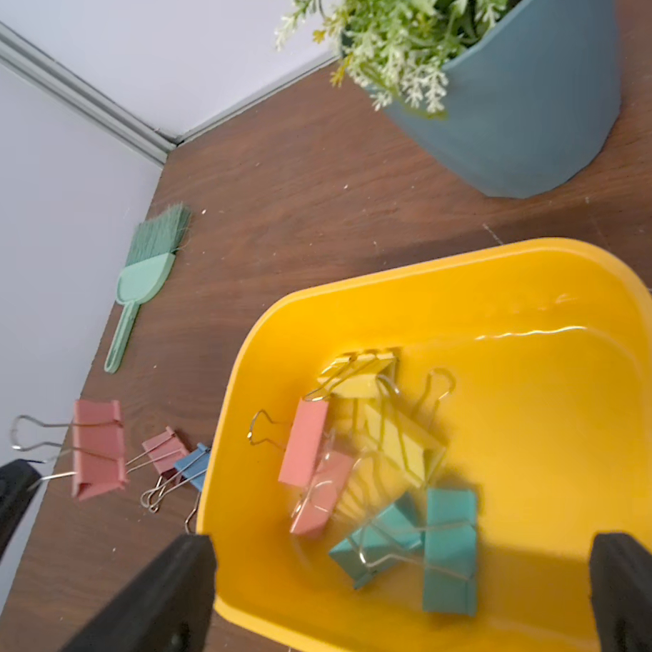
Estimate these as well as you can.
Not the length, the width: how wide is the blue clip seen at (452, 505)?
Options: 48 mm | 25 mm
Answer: 25 mm
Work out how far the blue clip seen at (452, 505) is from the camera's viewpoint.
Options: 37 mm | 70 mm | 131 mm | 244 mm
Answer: 244 mm
